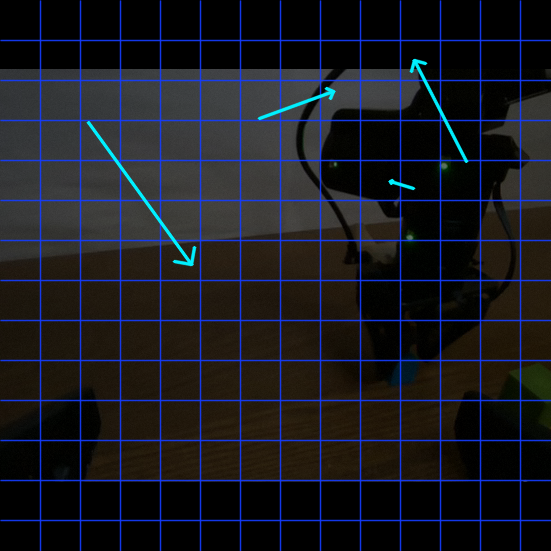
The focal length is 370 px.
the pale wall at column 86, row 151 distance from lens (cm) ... 53
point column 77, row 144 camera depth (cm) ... 52
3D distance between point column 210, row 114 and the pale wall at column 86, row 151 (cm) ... 19
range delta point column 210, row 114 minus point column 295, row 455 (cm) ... 27
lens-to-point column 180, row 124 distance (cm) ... 55
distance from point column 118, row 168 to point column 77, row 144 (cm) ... 6
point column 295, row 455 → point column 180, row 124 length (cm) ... 48
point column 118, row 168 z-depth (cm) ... 55
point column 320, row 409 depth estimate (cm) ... 33
